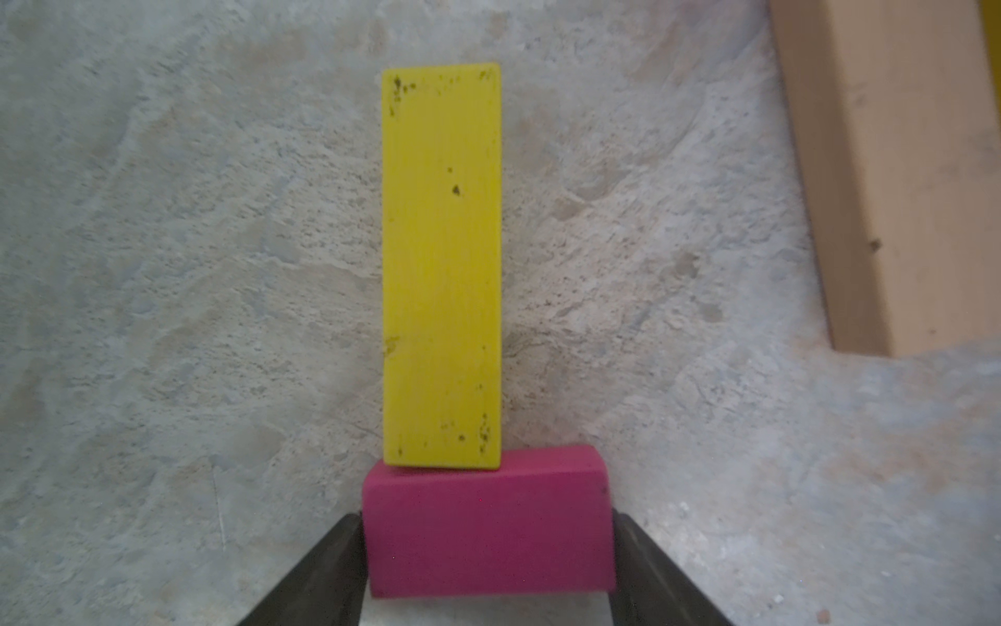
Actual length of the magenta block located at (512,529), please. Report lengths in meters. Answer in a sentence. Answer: The maximum extent of the magenta block located at (512,529) is roughly 0.056 m.
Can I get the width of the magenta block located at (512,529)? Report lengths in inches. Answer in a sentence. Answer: For the magenta block located at (512,529), the width is 1.0 in.
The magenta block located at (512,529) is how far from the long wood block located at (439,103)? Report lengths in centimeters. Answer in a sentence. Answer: The distance of the long wood block located at (439,103) from the magenta block located at (512,529) is about 9.1 cm.
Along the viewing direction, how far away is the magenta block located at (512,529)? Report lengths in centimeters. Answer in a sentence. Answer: In camera coordinates, the magenta block located at (512,529) has a depth of 7.8 cm.
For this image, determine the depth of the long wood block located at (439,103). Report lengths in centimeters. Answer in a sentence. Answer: The long wood block located at (439,103) lies at roughly 7.8 cm from the camera.
